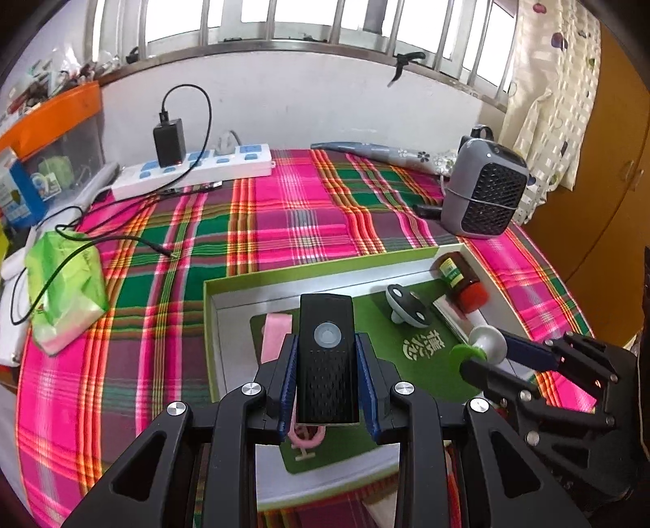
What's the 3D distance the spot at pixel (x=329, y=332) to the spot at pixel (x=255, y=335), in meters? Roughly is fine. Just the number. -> 0.08
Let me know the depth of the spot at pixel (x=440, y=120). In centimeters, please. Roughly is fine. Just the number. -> 54
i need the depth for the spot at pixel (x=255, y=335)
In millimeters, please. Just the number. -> 174
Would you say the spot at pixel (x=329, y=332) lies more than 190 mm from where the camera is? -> Nope
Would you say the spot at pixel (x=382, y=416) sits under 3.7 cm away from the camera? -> Nope
